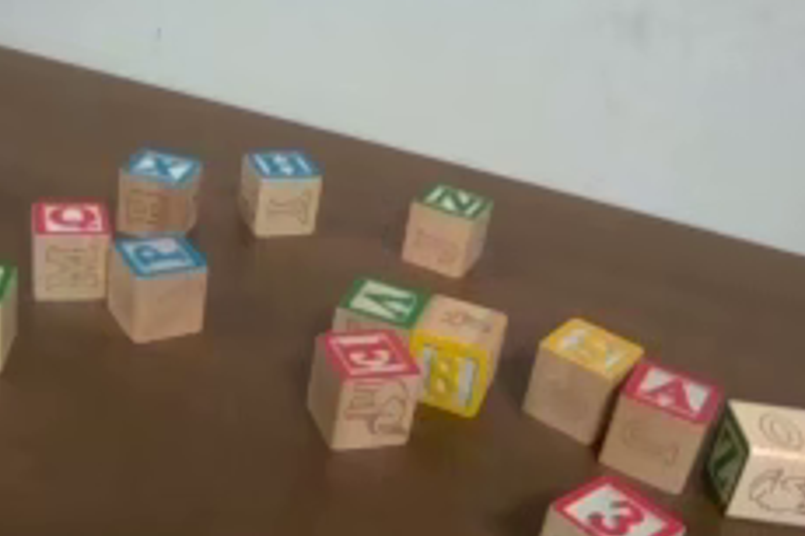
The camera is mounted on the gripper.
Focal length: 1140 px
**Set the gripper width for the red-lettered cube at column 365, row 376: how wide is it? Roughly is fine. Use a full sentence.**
The red-lettered cube at column 365, row 376 is roughly 0.04 metres across.

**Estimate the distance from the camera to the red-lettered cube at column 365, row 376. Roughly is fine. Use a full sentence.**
The estimated depth of the red-lettered cube at column 365, row 376 from the camera is 0.39 metres.

